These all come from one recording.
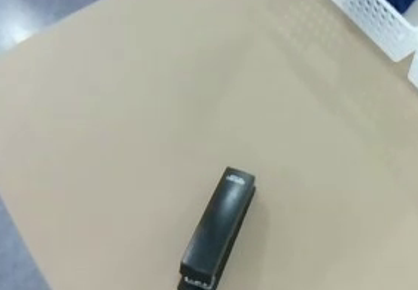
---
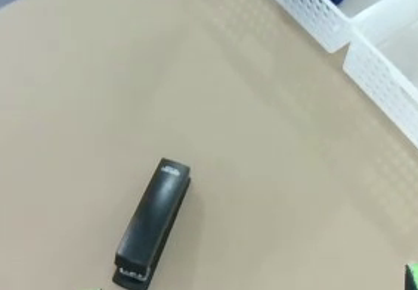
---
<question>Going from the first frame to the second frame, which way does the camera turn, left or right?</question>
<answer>right</answer>
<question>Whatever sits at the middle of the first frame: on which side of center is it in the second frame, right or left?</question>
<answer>left</answer>
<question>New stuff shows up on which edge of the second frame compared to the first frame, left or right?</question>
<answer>right</answer>
